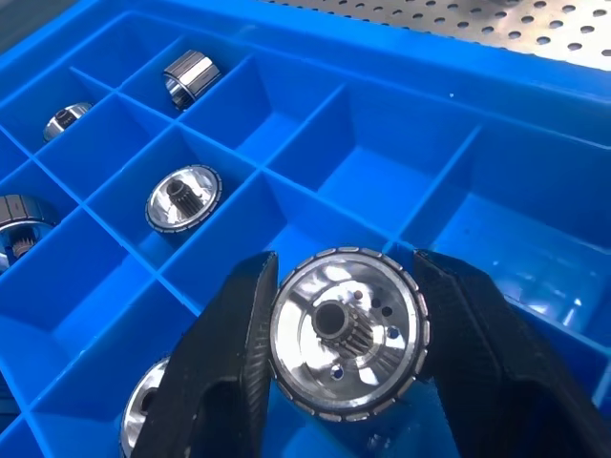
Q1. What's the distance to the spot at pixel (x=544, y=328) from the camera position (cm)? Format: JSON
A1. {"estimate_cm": 8.8}

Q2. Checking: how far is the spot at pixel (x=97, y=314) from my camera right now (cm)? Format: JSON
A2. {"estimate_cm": 16.2}

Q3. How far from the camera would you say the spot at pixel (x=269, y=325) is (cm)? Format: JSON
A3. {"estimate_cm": 9.1}

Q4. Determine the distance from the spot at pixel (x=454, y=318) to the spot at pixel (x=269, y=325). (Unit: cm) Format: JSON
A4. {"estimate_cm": 4.2}

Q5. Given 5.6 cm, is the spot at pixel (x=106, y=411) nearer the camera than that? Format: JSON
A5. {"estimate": false}

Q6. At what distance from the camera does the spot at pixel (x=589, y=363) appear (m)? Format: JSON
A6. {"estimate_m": 0.085}

